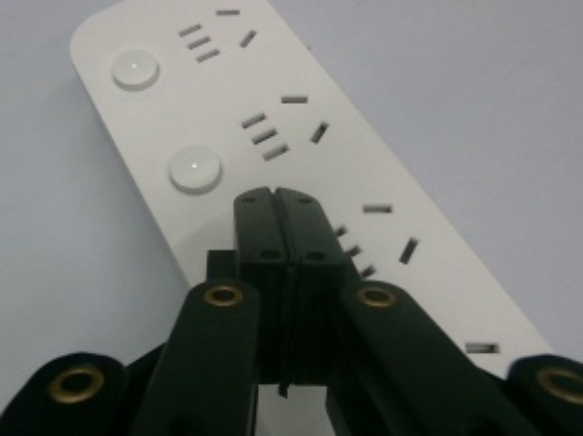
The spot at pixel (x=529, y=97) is 0.0 inches above the table.
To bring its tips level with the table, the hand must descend 1.4 inches.
